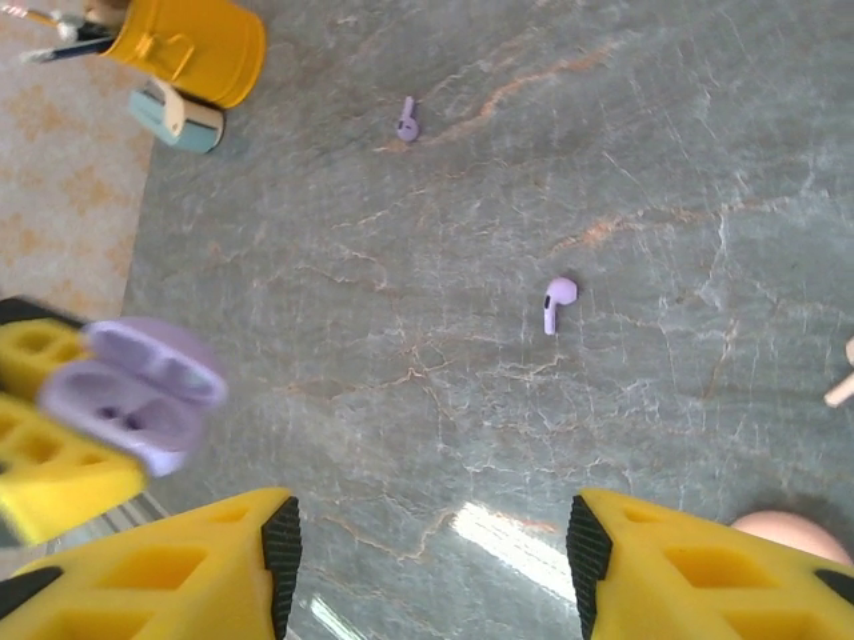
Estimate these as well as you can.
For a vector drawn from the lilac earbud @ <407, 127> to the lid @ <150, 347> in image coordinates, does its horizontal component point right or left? Left.
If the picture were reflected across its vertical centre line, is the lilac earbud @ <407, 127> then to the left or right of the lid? Left.
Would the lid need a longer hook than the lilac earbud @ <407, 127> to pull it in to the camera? No.
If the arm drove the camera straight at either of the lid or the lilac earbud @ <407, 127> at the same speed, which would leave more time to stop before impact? The lilac earbud.
